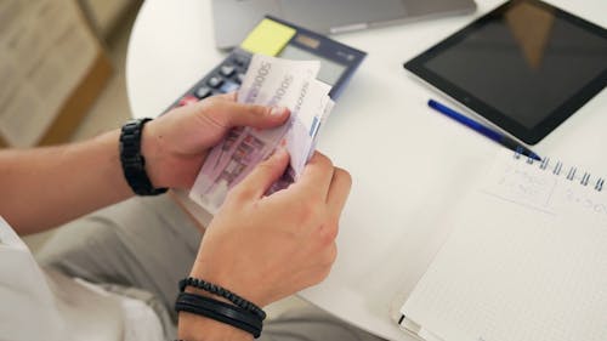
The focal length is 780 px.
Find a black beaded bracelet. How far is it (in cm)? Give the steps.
Location: (222, 294)
Edges: (182, 279), (265, 312)
Span in pixels = √((265 - 182)² + (312 - 279)²) = 89 px
Real span ≈ 6.9 cm
Depth = focal length × real span / span in pixels = 780 × 6.9 / 89 = 60.5 cm
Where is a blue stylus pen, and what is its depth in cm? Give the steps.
Location: (483, 130)
Edges: (427, 101), (540, 159)
Span in pixels = √((540 - 427)² + (159 - 101)²) = 127 px
Real span ≈ 11.5 cm
Depth = focal length × real span / span in pixels = 780 × 11.5 / 127 = 70.6 cm
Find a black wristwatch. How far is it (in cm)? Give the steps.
Location: (136, 159)
Edges: (128, 121), (143, 194)
Span in pixels = √((143 - 128)² + (194 - 121)²) = 75 px
Real span ≈ 7.0 cm
Depth = focal length × real span / span in pixels = 780 × 7.0 / 75 = 72.8 cm
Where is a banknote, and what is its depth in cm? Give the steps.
Location: (264, 142)
Edges: (204, 208), (318, 62)
Span in pixels = √((318 - 204)² + (208 - 62)²) = 185 px
Real span ≈ 16.2 cm
Depth = focal length × real span / span in pixels = 780 × 16.2 / 185 = 68.3 cm
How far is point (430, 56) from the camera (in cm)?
76.7
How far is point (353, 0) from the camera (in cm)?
83.3
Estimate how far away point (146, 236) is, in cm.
82.2
